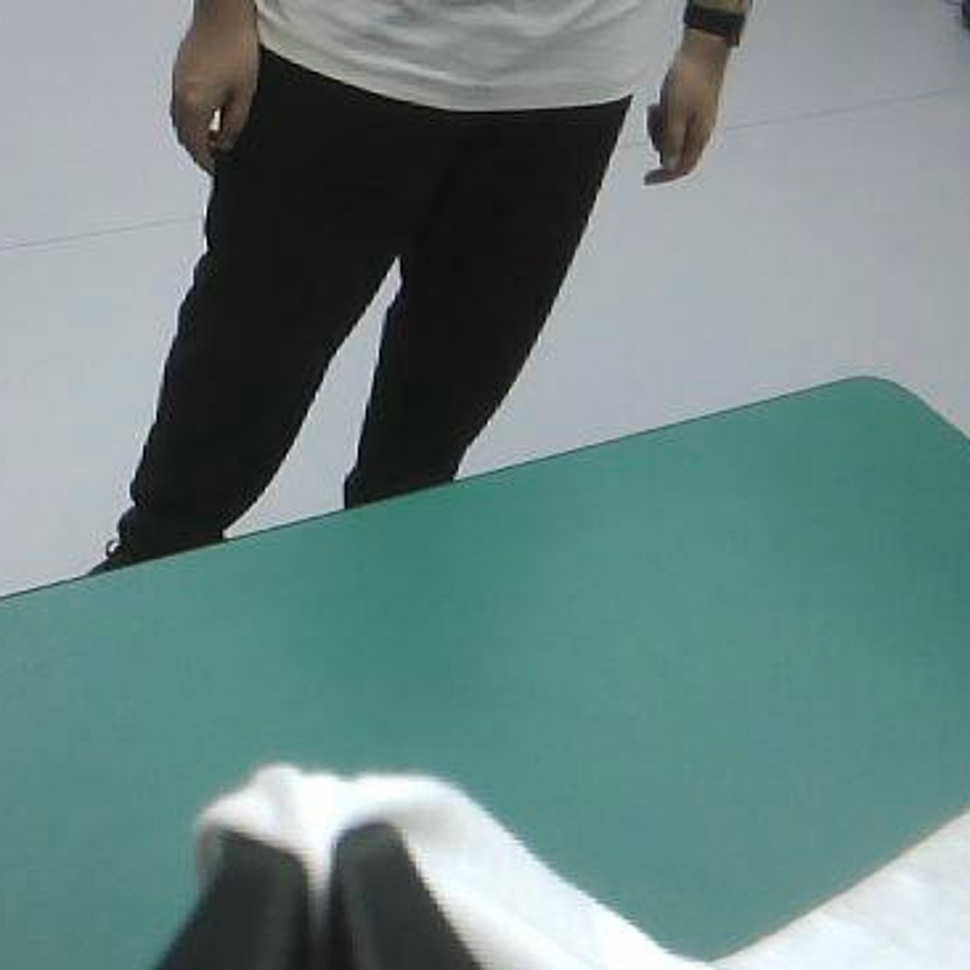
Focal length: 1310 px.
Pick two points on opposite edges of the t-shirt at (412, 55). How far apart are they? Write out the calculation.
Actual span ~ 35.6 cm
Edges: (276, 55), (653, 55)
Apparent span = 653 - 276 = 377 px
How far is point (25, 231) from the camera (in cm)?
246.4
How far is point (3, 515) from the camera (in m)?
1.91
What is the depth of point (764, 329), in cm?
238.7
